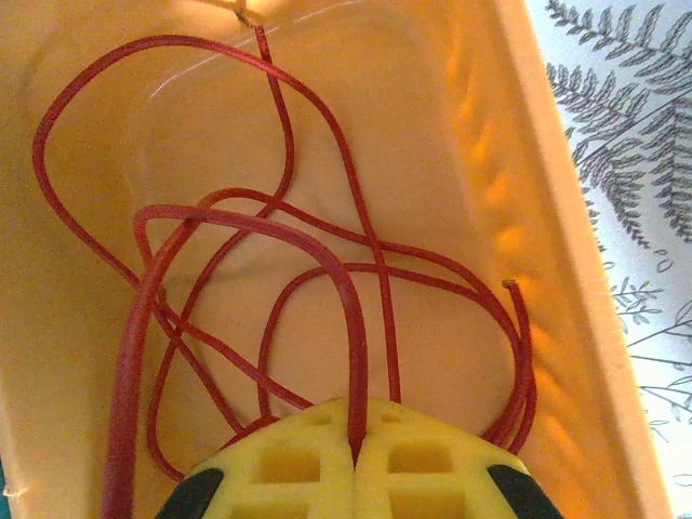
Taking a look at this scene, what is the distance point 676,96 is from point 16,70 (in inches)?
8.38

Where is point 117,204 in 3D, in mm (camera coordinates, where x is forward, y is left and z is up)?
(173, 96, 22)

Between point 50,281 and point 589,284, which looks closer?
point 589,284

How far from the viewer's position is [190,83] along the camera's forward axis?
17.4cm

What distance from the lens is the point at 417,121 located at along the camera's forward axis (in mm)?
151

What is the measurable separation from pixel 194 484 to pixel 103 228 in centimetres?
13.5

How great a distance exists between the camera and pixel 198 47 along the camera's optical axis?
16.1cm

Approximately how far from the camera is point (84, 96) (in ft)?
0.512

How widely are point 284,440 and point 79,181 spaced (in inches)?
5.50

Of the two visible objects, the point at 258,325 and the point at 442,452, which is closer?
the point at 442,452

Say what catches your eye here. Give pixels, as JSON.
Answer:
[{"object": "red cables", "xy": [269, 238]}]

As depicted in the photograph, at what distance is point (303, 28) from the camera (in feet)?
0.528

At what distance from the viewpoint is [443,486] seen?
59 mm

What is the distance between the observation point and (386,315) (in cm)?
15.4

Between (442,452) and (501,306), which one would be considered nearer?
(442,452)

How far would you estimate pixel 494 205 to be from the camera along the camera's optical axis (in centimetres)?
13.7

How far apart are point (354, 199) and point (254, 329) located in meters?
0.065

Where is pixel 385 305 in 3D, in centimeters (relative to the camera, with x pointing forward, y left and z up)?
(15.4, -1.3, -1.7)
